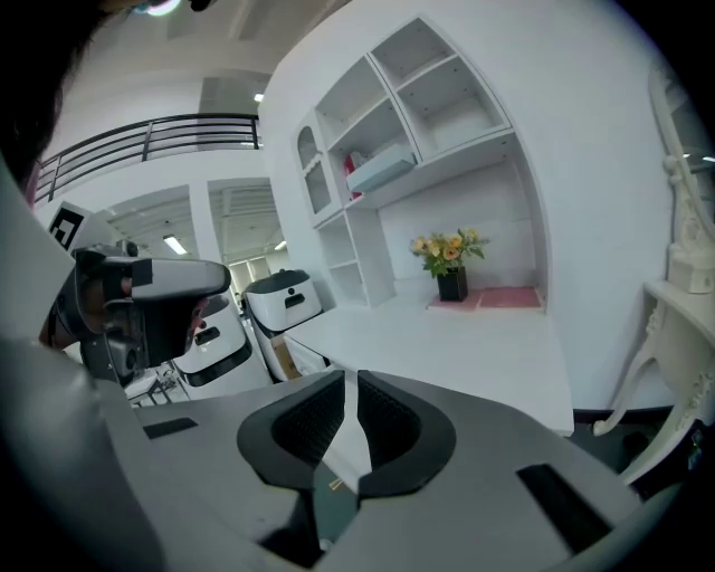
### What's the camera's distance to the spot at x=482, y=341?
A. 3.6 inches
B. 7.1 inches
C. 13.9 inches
C

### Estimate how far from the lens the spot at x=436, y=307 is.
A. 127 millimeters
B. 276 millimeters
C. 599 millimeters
C

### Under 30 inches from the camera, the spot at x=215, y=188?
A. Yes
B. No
B

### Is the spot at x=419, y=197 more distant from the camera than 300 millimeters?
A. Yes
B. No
A

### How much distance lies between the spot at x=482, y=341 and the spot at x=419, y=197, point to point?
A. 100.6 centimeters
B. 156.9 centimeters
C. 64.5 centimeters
C

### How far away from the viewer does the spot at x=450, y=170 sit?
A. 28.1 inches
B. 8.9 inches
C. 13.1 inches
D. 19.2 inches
D

